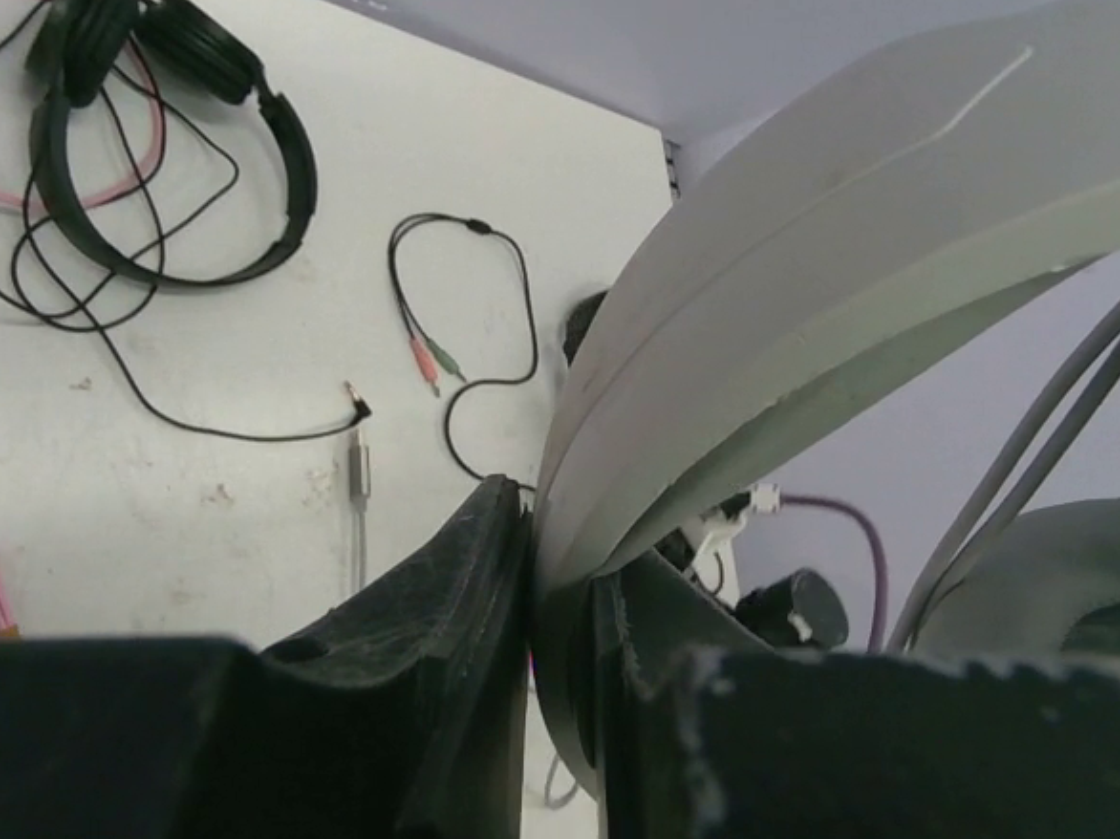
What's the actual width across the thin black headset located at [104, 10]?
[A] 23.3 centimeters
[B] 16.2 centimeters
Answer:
B
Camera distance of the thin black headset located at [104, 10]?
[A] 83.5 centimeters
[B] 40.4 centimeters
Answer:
B
